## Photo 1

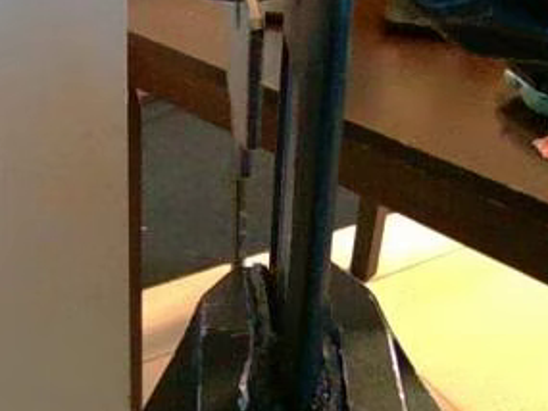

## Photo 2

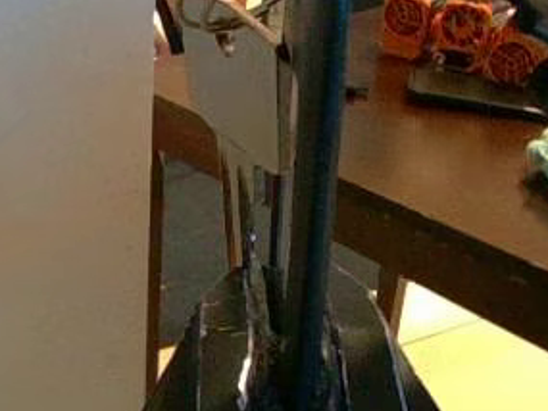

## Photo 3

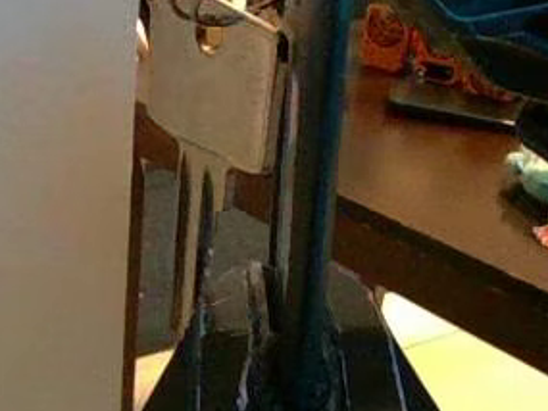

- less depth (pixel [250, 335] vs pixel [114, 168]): Pixel [250, 335].
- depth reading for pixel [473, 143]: 828 millimetres.
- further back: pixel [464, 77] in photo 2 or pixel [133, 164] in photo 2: Pixel [464, 77] in photo 2.
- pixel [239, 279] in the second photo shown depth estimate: 91 millimetres.
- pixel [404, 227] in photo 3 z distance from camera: 647 millimetres.
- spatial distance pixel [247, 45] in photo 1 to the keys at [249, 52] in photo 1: 1 millimetre.
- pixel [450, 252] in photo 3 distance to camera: 627 millimetres.
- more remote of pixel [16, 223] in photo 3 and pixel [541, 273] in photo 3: Pixel [16, 223] in photo 3.
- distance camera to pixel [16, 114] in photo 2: 649 millimetres.
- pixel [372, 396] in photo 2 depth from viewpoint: 80 millimetres.
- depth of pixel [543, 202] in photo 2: 690 millimetres.
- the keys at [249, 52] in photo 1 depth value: 86 millimetres.
